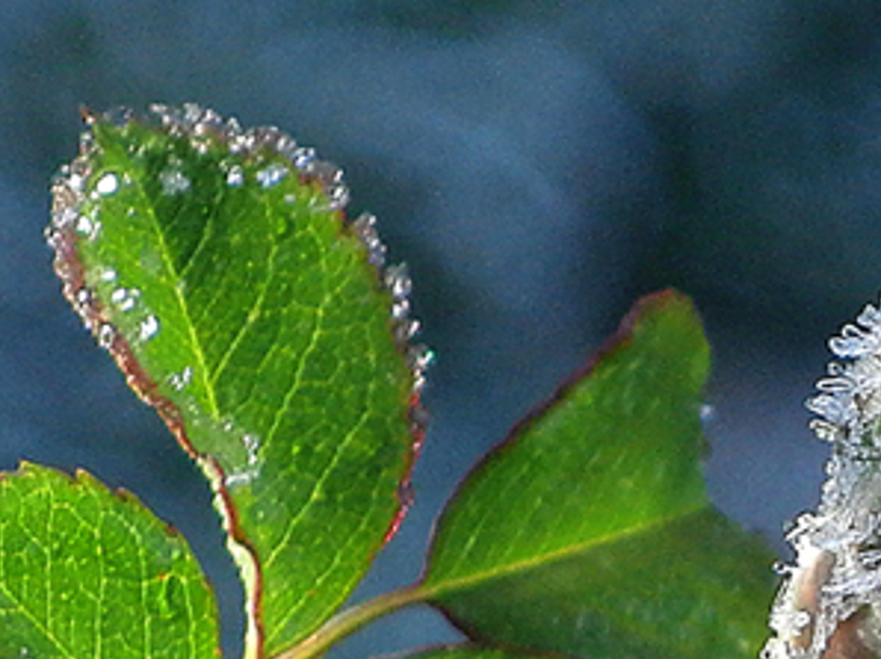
> Please work out how wide the small leaflet seen at (252, 338) is. [m] Just the number.
0.011
> Tell me the distance from the viewpoint to the small leaflet seen at (252, 338). [m] Just the number.
0.105
